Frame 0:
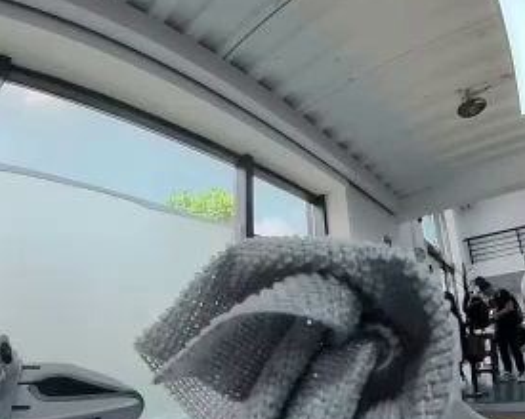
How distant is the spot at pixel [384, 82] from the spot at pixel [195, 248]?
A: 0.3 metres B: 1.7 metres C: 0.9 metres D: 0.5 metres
B: 1.7 metres

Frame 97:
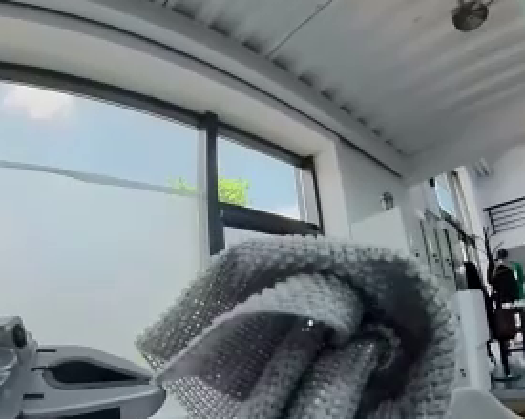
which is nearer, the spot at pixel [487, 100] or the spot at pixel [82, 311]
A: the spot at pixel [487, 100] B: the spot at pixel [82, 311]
B: the spot at pixel [82, 311]

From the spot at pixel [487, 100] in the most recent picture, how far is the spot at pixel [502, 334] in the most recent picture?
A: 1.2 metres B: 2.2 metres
B: 2.2 metres

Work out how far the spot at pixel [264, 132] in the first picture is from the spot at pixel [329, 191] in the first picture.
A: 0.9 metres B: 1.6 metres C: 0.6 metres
A: 0.9 metres

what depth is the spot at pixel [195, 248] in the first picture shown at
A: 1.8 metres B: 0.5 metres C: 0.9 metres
A: 1.8 metres

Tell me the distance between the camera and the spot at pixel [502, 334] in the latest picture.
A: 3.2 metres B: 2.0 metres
B: 2.0 metres

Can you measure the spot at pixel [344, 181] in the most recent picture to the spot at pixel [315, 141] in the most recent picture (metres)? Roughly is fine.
0.4 metres.

